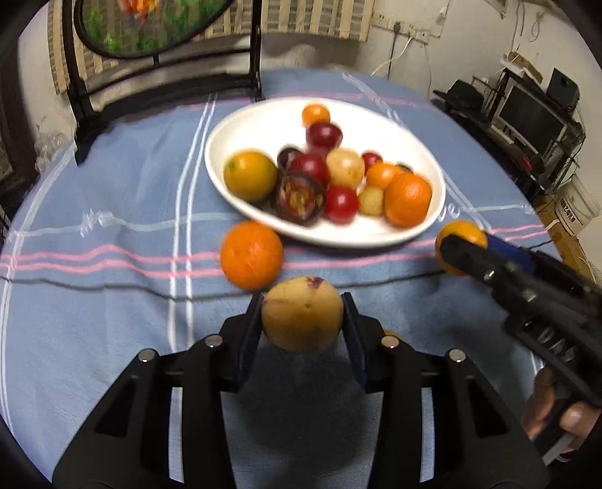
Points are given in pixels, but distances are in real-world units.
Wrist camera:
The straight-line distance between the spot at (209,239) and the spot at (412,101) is 0.493 meters.
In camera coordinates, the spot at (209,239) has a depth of 0.178 meters.
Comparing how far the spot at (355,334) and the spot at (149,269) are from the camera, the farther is the spot at (149,269).
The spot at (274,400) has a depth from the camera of 0.118 meters.
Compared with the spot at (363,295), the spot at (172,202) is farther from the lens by 0.035 meters.
